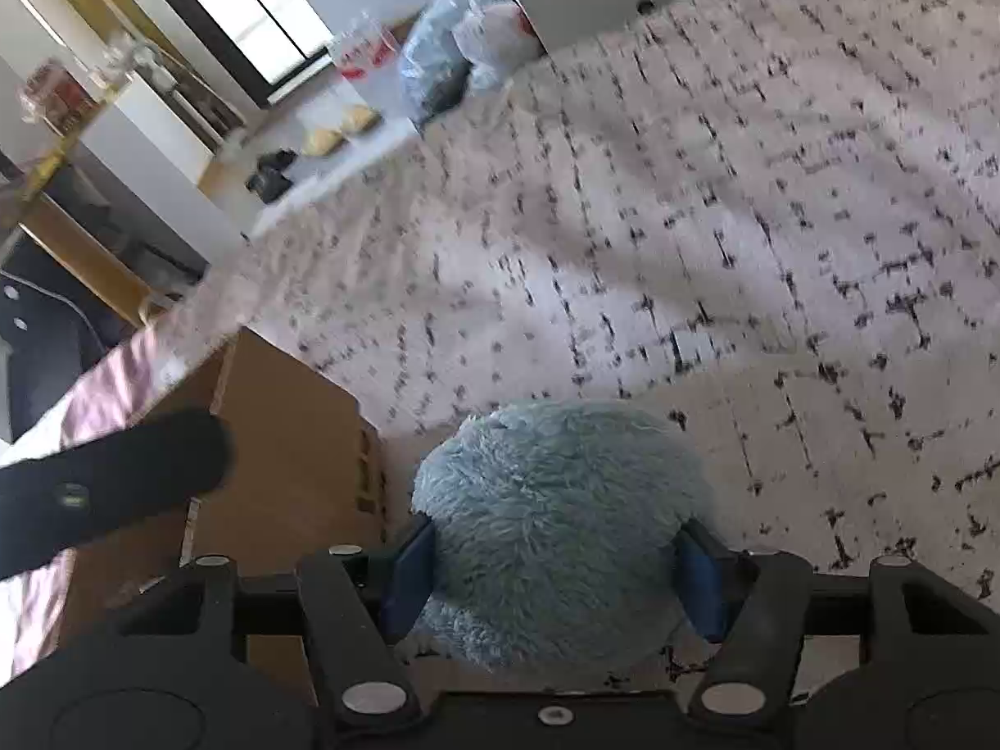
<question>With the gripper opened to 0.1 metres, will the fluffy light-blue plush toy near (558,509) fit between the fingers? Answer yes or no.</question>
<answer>yes</answer>
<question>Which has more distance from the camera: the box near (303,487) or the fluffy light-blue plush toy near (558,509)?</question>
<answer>That's the box.</answer>
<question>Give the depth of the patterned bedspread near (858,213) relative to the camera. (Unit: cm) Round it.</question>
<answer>It's 26 centimetres away.</answer>
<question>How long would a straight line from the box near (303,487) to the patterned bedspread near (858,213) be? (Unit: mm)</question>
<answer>Just about 279 millimetres.</answer>
